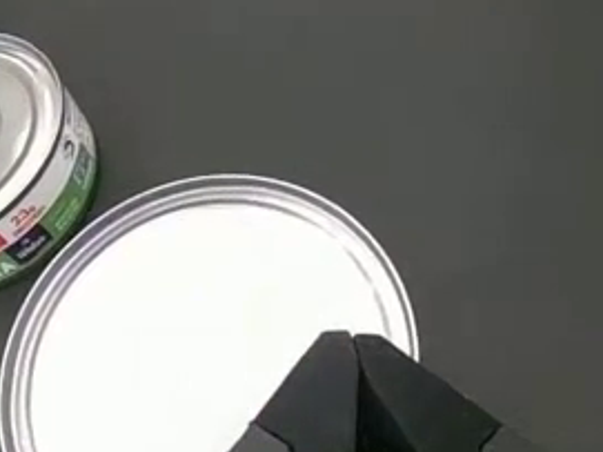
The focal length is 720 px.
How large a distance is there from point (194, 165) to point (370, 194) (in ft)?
0.202

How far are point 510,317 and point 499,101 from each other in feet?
0.250

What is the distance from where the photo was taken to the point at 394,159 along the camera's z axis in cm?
23.5

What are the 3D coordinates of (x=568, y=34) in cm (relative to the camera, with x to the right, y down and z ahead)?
(9.1, -6.5, 24.9)

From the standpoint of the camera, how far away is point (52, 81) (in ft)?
0.756

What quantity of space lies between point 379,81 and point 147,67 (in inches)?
3.46

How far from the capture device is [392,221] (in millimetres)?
224

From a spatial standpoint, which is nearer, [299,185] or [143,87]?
[299,185]

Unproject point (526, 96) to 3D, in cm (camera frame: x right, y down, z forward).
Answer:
(7.4, -4.2, 23.9)

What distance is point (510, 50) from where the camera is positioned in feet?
0.818

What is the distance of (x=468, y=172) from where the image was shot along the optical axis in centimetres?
22.8

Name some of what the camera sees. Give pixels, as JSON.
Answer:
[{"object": "pale-topped tin", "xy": [210, 339]}]

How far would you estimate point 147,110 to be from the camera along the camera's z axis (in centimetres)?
26.2

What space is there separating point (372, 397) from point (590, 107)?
17.9 cm

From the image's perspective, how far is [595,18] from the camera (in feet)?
0.820

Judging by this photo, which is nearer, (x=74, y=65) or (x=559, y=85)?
(x=559, y=85)

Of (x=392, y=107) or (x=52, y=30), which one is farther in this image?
(x=52, y=30)

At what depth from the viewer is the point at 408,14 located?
26.5 centimetres
